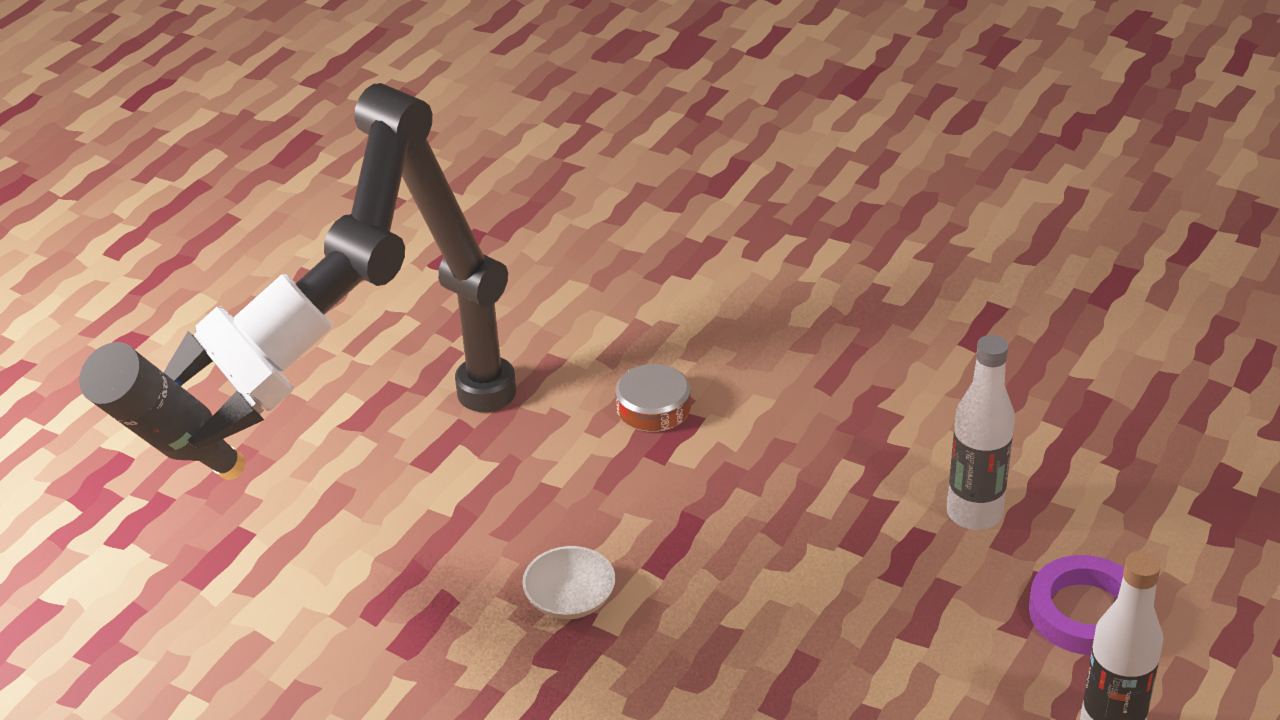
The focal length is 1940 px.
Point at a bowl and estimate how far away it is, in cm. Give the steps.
Position in the image: (569, 582)
Edges: (522, 582), (614, 582)
Size in pixels = 614 − 522 = 92 px
Actual size ≈ 9.4 cm
Distance = focal length × actual size / size in pixels = 1940 × 9.4 / 92 = 198.2 cm
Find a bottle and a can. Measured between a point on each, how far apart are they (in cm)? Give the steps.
Bottle: at (982, 442), depth ≈ 197.1 cm
Can: at (653, 397), depth ≈ 217.8 cm
Difference across the image ≈ 33.5 cm
Depth difference = 217.8 − 197.1 = 20.7 cm
Straight-line distance = √(difference across the image² + depth difference²) = √(33.5² + 20.7²) = 39.4 cm
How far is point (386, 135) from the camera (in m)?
1.882
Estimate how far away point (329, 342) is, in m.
2.326
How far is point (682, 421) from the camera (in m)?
2.191
